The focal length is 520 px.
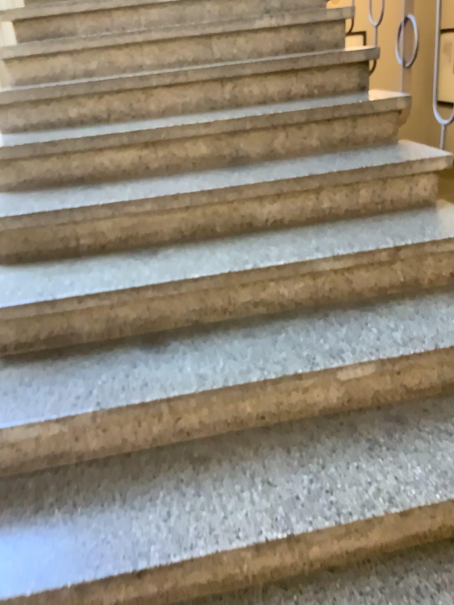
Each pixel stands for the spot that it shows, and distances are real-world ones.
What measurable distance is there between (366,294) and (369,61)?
1.10m

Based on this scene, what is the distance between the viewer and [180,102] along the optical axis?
2.10 metres

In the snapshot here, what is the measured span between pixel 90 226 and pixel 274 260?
2.01 feet

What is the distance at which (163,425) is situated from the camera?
4.28 feet

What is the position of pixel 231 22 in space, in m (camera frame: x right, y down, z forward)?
(0.02, -1.24, 2.30)

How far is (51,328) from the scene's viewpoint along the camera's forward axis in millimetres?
1478

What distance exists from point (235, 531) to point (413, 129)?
5.09 feet

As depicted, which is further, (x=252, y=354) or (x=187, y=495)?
(x=252, y=354)

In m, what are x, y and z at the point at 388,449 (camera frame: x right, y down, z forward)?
(0.38, 0.34, 1.23)

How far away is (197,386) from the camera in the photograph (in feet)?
4.15

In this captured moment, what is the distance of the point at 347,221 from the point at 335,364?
0.62m

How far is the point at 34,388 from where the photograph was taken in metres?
1.32

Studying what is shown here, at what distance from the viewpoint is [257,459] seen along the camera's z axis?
49.1 inches

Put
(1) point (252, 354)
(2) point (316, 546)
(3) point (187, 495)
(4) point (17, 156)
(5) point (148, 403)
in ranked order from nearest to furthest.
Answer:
(2) point (316, 546) → (3) point (187, 495) → (5) point (148, 403) → (1) point (252, 354) → (4) point (17, 156)

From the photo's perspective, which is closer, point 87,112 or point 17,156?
point 17,156

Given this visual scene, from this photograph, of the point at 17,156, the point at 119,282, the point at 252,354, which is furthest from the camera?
the point at 17,156

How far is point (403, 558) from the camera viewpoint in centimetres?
117

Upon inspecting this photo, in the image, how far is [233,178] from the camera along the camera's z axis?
1774 millimetres

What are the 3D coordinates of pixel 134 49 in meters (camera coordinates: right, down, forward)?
(-0.41, -1.12, 2.30)

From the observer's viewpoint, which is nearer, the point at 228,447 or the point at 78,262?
the point at 228,447

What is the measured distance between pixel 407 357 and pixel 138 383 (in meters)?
0.67

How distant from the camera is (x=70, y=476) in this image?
4.17ft

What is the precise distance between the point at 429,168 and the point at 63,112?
1.41 meters
